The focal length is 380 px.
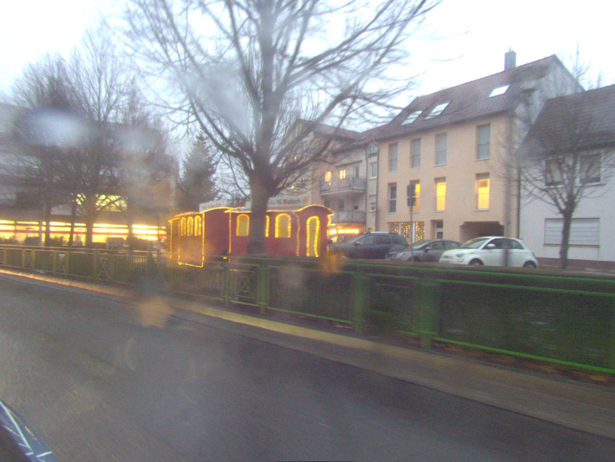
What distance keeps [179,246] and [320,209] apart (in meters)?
6.67

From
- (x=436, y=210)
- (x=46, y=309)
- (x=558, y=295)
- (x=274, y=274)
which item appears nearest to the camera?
(x=558, y=295)

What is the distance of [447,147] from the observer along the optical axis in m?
24.7

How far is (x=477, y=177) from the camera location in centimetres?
2352

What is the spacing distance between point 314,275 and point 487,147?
20909mm

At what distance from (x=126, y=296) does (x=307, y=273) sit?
527cm

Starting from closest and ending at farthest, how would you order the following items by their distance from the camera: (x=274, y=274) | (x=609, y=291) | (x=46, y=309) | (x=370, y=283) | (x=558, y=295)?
(x=609, y=291), (x=558, y=295), (x=370, y=283), (x=274, y=274), (x=46, y=309)

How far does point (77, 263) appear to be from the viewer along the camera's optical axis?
1221 cm

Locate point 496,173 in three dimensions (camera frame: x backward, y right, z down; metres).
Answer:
(-22.29, 11.12, -3.30)

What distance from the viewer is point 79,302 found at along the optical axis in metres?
8.52

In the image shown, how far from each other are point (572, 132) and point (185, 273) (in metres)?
13.1

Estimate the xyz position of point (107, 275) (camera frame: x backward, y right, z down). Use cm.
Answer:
(-1122, -577, 123)

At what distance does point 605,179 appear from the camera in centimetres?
1840

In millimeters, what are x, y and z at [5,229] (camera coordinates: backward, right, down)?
(-37003, -28552, -145)

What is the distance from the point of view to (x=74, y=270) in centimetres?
1240

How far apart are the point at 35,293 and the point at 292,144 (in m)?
7.70

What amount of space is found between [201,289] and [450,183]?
20229mm

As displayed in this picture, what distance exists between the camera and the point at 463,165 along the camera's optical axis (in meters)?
23.9

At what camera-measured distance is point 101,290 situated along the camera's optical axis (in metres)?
10.0

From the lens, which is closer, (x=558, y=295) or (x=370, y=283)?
(x=558, y=295)

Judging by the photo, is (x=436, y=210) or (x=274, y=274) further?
(x=436, y=210)

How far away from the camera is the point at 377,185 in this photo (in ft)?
96.0

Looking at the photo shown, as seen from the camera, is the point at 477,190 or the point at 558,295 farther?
the point at 477,190
